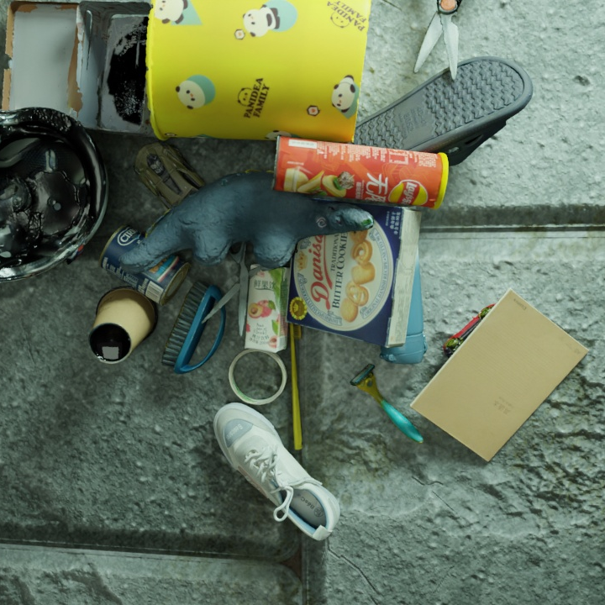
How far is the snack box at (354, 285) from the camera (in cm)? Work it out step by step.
Edges: (365, 204), (365, 342)
Actual span parallel to the image plane ≈ 18.6 cm
Span in pixels = 342 - 204 = 138 px
Focal length ≈ 770 px
Distance from the camera = focal length × actual span / span in pixels = 770 × 18.6 / 138 = 103.8 cm
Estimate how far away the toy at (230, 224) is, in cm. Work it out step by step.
Edges: (148, 232), (373, 224)
Actual span parallel to the image plane ≈ 30.5 cm
Span in pixels = √((373 - 148)² + (232 - 224)²) = 225 px
Distance from the camera = focal length × actual span / span in pixels = 770 × 30.5 / 225 = 104.4 cm
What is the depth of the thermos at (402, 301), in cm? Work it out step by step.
Edges: (417, 212), (391, 362)
Actual span parallel to the image plane ≈ 21.1 cm
Span in pixels = √((417 - 391)² + (362 - 212)²) = 152 px
Distance from the camera = focal length × actual span / span in pixels = 770 × 21.1 / 152 = 106.9 cm
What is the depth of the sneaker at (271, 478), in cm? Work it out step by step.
Edges: (219, 409), (328, 535)
Actual span parallel to the image plane ≈ 24.2 cm
Span in pixels = √((328 - 219)² + (535 - 409)²) = 167 px
Distance from the camera = focal length × actual span / span in pixels = 770 × 24.2 / 167 = 111.6 cm
